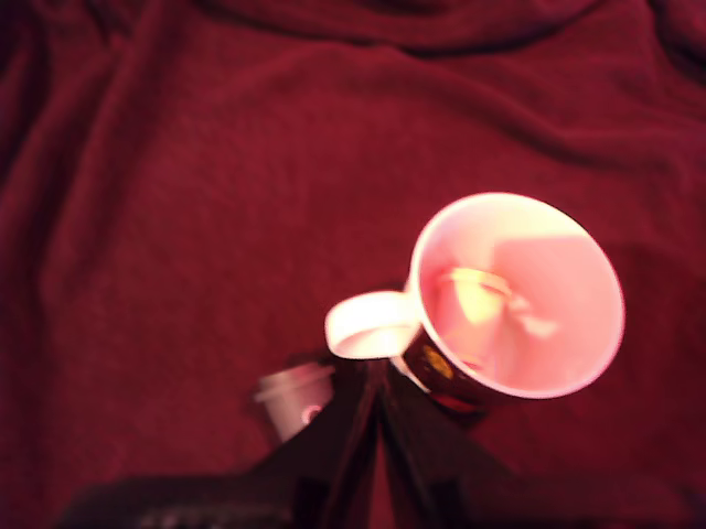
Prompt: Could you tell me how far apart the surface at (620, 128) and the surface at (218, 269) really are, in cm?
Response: ~26.8 cm

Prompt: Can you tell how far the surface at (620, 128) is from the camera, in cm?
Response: ~32.5 cm

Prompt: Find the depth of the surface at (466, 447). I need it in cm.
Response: ~8.4 cm

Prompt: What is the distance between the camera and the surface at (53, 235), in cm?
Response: ~24.5 cm

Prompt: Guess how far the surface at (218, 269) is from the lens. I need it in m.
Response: ~0.254 m

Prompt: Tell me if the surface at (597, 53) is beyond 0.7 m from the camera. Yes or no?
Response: no

